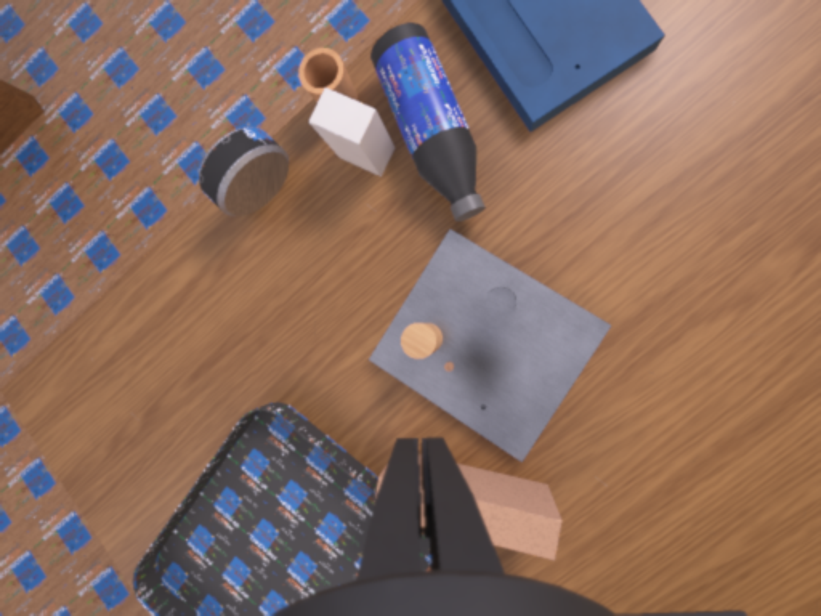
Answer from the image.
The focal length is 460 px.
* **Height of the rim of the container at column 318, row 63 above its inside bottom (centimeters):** 5.6
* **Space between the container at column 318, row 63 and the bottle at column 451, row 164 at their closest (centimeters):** 2.6
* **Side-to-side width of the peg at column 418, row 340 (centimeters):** 3.0
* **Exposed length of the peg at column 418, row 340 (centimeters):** 6.2
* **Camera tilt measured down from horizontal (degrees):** 81
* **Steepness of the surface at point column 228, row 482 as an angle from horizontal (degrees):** 0
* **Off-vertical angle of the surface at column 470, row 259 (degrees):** 90
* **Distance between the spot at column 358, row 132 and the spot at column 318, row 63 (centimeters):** 10.8
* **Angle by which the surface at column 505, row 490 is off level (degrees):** 90
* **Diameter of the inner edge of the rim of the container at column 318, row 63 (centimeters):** 3.3
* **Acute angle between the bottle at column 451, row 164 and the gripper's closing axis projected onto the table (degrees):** 68
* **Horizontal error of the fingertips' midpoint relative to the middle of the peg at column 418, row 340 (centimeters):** 4.1
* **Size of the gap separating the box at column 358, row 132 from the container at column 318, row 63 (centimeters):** 1.3
